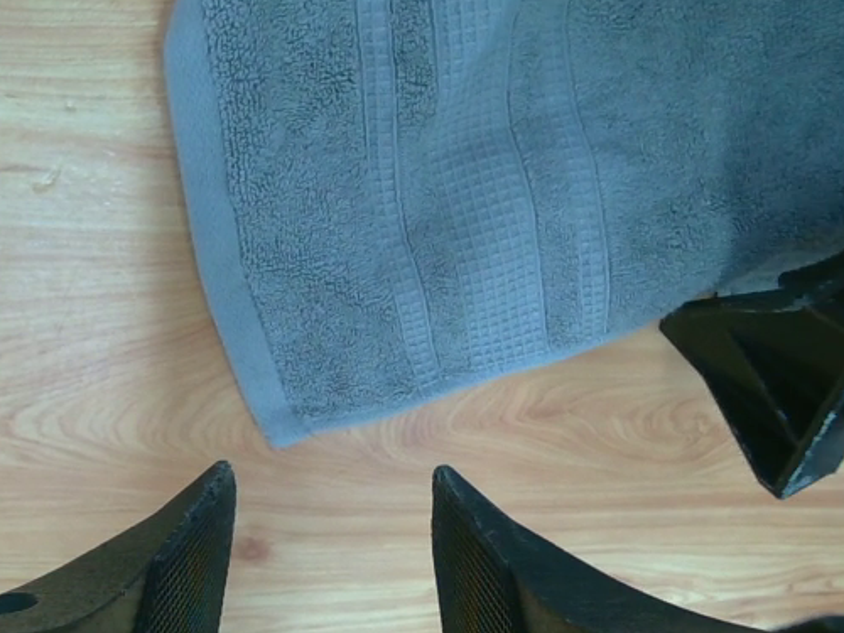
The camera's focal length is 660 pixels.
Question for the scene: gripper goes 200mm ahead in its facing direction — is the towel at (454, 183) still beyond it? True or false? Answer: False.
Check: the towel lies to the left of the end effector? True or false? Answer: False.
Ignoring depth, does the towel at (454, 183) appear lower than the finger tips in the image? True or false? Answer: False.
